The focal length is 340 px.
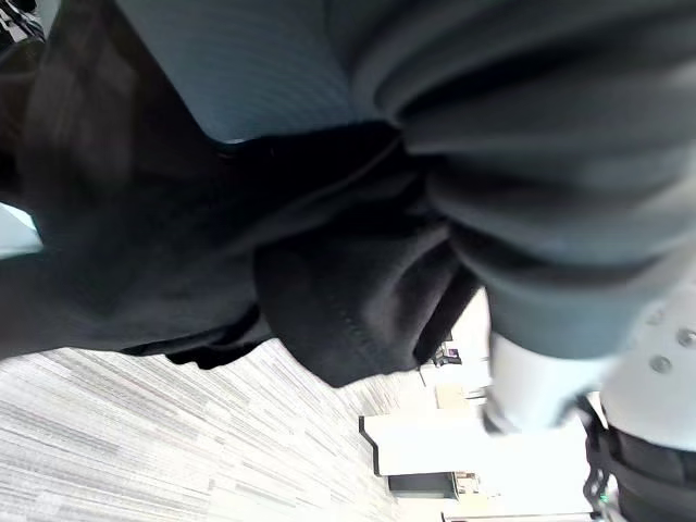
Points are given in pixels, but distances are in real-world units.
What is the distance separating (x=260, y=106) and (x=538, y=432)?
0.194 m

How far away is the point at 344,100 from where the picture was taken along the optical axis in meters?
0.076

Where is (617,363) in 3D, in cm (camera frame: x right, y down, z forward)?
(13.2, 4.2, 17.3)

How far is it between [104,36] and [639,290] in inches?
5.97

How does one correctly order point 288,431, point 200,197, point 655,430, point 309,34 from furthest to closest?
point 288,431 > point 655,430 > point 200,197 > point 309,34

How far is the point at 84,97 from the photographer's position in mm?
99

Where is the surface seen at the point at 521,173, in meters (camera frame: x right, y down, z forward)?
(0.039, -0.026, 0.081)

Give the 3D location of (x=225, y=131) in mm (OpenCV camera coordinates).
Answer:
(-29, -33, 74)

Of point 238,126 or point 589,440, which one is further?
point 589,440

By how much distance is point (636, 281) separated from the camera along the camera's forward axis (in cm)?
8.9

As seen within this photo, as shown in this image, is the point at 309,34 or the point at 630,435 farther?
the point at 630,435

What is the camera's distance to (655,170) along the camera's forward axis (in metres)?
0.043

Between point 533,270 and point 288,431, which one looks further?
point 288,431

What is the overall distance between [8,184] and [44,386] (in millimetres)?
548

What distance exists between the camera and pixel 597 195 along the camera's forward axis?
0.170ft

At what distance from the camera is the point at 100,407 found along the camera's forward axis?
681mm

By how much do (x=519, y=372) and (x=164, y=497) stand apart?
93.0 cm

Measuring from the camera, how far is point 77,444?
631mm

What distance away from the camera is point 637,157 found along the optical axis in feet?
0.138

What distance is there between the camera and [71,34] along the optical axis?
8.6 cm

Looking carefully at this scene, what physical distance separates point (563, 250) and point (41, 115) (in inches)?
6.64

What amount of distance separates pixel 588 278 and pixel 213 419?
1.052m

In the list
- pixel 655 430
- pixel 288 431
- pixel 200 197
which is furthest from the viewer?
pixel 288 431
